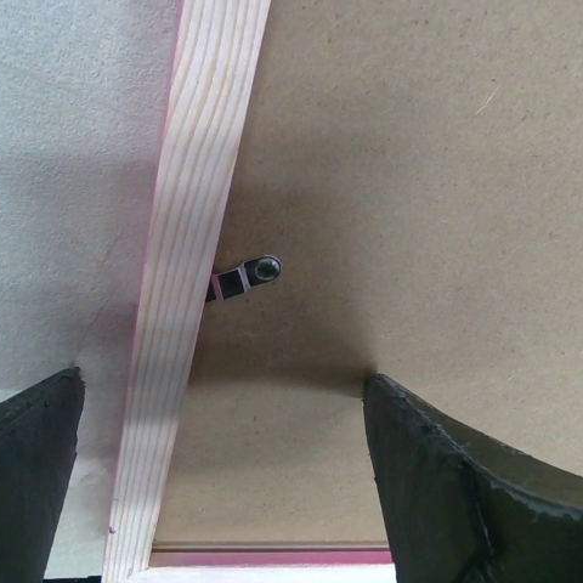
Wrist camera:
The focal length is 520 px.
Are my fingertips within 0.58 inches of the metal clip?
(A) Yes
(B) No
(B)
